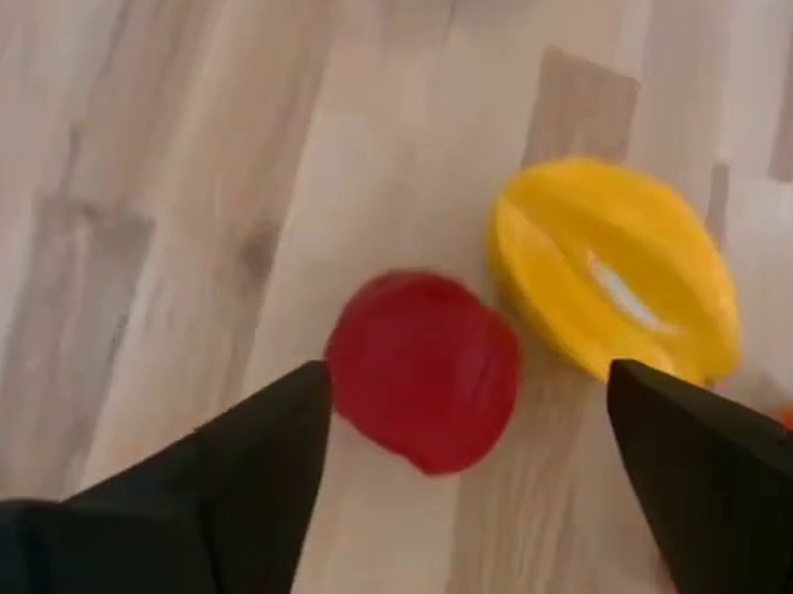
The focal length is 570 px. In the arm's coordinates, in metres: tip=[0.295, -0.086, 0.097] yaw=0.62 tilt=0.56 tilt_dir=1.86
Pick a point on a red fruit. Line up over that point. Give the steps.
Red fruit: pixel (425, 348)
Going straight down, the gripper lands at: (424, 384)
Gap right in the picture ≈ 0.000 m
Gap up in the picture ≈ 0.010 m
Picture right, in the arm's axes = (cos(yaw), sin(yaw)) = (cos(0.62), sin(0.62)) = (0.814, 0.581)
Picture up, in the arm's axes = (-sin(yaw), cos(yaw)) = (-0.581, 0.814)
Move = gap right × picture right + gap up × picture up = 0.000 × (0.814, 0.581) + 0.010 × (-0.581, 0.814) = (-0.006, 0.008) m
Target = tip + move = (0.295, -0.086) + (-0.006, 0.008) = (0.289, -0.078) m
Length of the move = √((-0.006)² + 0.008²) = 0.010 m
Already lined up (within 0.02 m)? 0.010 < 0.02, so yes
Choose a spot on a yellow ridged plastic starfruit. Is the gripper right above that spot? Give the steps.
Yellow ridged plastic starfruit: pixel (610, 271)
Going straight down, the gripper lands at: (424, 384)
Gap right in the picture ≈ 0.064 m
Gap up in the picture ≈ 0.036 m
Picture right, in the arm's axes = (cos(yaw), sin(yaw)) = (cos(0.62), sin(0.62)) = (0.814, 0.581)
Picture up, in the arm's axes = (-sin(yaw), cos(yaw)) = (-0.581, 0.814)
Move = gap right × picture right + gap up × picture up = 0.064 × (0.814, 0.581) + 0.036 × (-0.581, 0.814) = (0.031, 0.066) m
Target = tip + move = (0.295, -0.086) + (0.031, 0.066) = (0.326, -0.020) m
Length of the move = √(0.031² + 0.066²) = 0.073 m
Lined up (within 0.02 m)? 0.073 ≥ 0.02, so no
